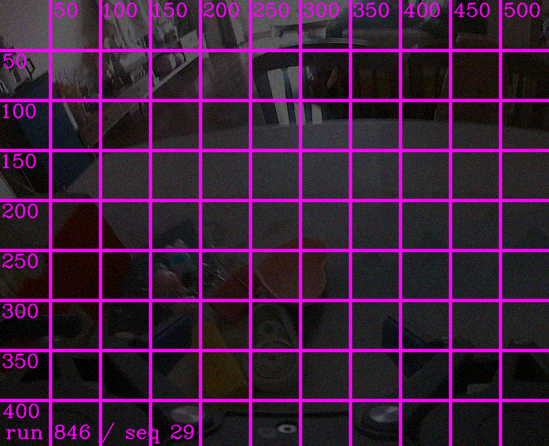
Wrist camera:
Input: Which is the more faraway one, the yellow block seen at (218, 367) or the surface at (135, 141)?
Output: The surface at (135, 141), it's more distant.
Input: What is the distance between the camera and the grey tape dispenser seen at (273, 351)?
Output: Roughly 0.249 meters.
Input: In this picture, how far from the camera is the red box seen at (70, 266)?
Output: The depth is 0.291 meters.
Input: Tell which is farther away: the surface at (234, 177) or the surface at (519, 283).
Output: The surface at (234, 177).
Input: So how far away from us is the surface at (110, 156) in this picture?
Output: Estimated at 0.630 meters.
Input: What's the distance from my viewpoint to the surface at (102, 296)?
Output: 0.334 meters.
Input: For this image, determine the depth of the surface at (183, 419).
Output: I'd estimate 0.053 meters.
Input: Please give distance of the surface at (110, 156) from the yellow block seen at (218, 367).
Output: Roughly 0.557 meters.
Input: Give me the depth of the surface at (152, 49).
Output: I'd say 3.216 meters.
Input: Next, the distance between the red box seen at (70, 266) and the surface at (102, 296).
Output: Roughly 0.059 meters.
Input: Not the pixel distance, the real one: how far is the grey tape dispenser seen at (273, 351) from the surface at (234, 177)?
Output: About 0.272 meters, straight-line.
